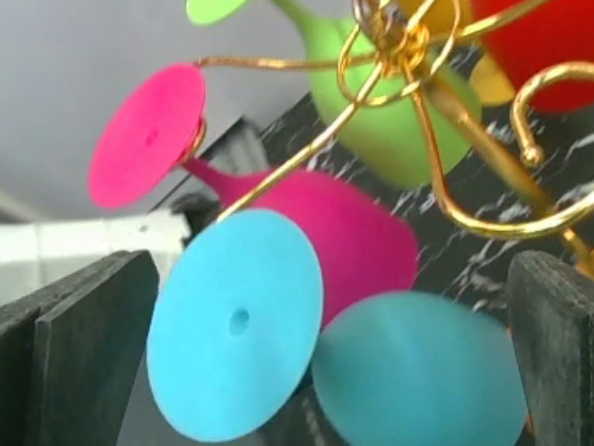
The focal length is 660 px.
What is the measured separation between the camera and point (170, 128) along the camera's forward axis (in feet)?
0.96

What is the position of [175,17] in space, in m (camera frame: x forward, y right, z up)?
(0.781, -0.141, 0.241)

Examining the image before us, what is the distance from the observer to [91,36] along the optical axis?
2.523ft

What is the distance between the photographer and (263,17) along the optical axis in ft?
2.65

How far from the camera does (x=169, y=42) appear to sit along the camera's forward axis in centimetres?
79.9

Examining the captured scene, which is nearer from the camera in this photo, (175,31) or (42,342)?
(42,342)

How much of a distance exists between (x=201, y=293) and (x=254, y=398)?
0.04 m

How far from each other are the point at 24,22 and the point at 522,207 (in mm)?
564

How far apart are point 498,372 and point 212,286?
14.3cm

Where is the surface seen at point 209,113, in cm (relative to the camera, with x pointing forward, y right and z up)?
(88.6, -11.4, 14.6)

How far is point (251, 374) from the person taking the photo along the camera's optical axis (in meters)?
0.21

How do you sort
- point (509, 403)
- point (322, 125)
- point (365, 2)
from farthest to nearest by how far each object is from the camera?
1. point (322, 125)
2. point (509, 403)
3. point (365, 2)

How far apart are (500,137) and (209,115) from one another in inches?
16.64

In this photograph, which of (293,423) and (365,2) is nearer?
(365,2)

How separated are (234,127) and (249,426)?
2.416 feet

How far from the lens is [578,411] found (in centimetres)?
10.3

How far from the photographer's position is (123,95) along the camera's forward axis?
2.718 ft

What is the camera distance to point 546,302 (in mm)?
119

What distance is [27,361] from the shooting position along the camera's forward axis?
0.319ft

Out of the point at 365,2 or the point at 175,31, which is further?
the point at 175,31

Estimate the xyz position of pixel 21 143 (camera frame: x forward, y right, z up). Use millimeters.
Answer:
(836, -335, 98)

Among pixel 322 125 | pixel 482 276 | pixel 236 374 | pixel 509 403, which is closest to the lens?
pixel 236 374

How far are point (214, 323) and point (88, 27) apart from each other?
2.067 feet
